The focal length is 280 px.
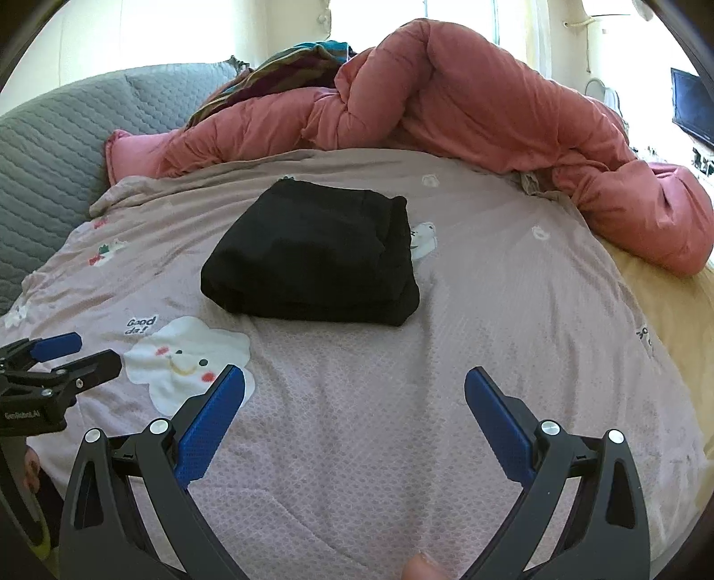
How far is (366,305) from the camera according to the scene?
22.6 cm

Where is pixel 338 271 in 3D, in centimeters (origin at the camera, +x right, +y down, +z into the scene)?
(-1.3, -1.7, 21.4)

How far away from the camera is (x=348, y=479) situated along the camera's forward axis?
0.426ft

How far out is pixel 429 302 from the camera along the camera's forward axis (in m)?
0.24

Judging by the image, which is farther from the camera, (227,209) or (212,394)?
(227,209)

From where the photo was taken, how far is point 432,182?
18.53 inches

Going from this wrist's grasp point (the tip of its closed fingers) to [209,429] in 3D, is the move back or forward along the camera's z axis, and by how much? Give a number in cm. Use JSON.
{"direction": "back", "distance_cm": 5.4}

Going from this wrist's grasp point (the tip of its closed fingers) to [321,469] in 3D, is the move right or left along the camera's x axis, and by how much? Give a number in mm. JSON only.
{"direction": "left", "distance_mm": 20}

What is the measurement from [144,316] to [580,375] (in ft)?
1.41

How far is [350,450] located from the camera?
0.14 m

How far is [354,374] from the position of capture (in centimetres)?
18.8

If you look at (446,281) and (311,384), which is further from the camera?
(446,281)

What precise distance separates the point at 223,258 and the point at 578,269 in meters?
0.41

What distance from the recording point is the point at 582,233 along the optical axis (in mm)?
314

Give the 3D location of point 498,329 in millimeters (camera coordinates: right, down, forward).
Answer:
(125, 31, 213)

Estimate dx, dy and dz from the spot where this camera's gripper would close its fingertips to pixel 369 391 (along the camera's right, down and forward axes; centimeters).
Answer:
(0.9, 2.9, 4.7)

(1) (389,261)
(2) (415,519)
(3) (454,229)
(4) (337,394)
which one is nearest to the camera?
(2) (415,519)

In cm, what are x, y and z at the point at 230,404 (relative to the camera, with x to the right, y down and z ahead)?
(-4.9, 4.4, 9.5)

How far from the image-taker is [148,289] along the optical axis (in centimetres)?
28.9

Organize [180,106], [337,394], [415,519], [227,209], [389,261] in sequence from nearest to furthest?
1. [415,519]
2. [337,394]
3. [389,261]
4. [227,209]
5. [180,106]

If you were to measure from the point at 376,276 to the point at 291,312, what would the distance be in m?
0.08

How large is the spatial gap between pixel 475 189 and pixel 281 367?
0.46 metres

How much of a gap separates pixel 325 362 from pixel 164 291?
0.781 feet

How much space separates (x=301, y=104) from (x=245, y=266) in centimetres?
53.7

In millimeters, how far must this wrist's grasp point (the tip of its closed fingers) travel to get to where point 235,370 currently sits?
57

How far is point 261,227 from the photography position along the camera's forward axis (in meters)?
0.25

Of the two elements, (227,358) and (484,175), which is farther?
(484,175)
